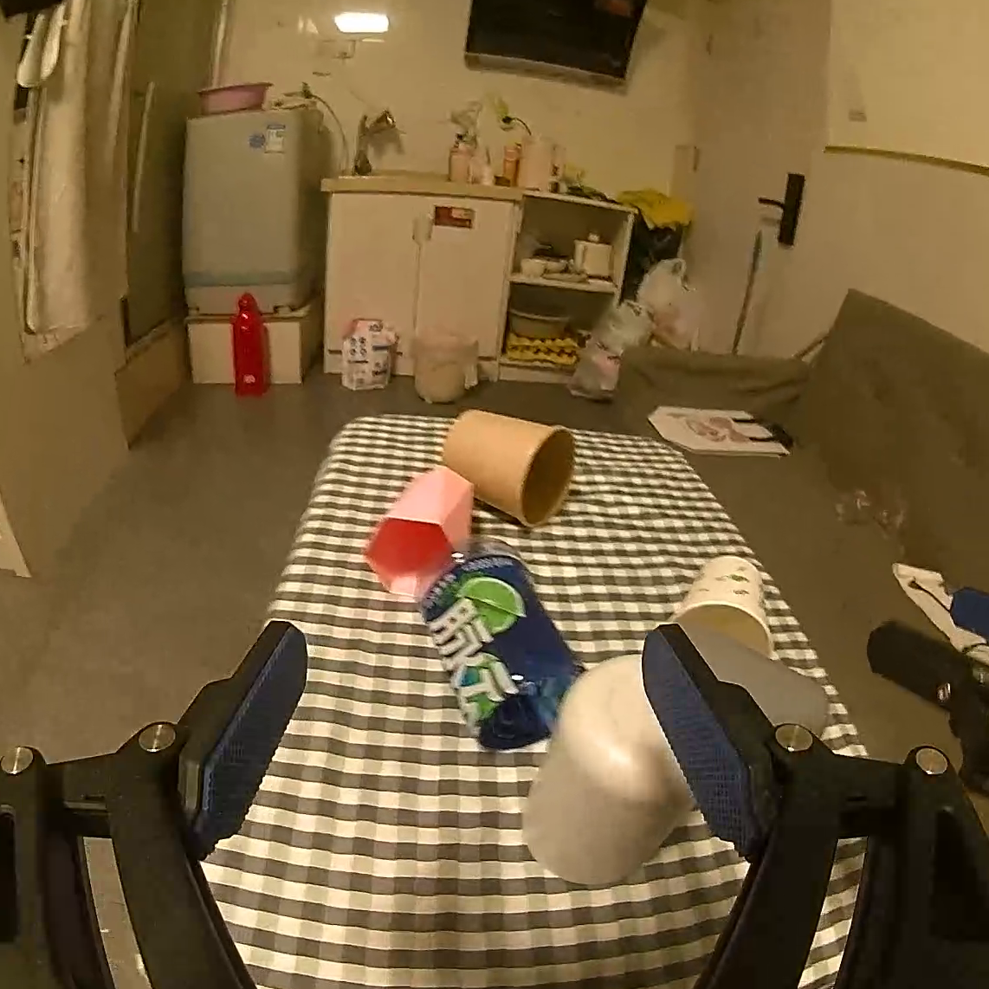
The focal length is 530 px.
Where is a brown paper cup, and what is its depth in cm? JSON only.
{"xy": [519, 465], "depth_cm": 40.5}
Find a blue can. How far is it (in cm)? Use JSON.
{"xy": [509, 661], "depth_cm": 24.0}
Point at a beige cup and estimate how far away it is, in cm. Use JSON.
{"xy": [726, 594], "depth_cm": 29.2}
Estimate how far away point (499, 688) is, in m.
0.233
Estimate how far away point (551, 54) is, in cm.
171.4
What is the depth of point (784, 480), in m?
1.025
